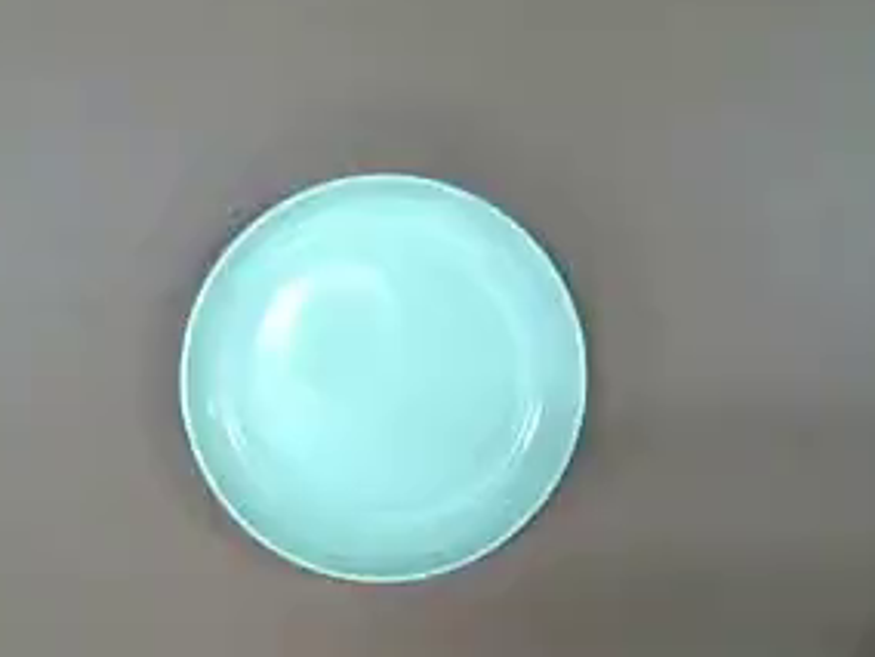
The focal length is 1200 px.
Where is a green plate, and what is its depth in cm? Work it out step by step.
Location: (383, 350)
Edge pixels: (383, 177), (383, 581)
Size in pixels = 581 − 177 = 404 px
True size ≈ 19.9 cm
Distance from the camera = focal length × true size / size in pixels = 1200 × 19.9 / 404 = 59.1 cm
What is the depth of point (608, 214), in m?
0.602
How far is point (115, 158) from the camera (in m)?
0.595
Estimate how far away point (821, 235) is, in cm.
60.5
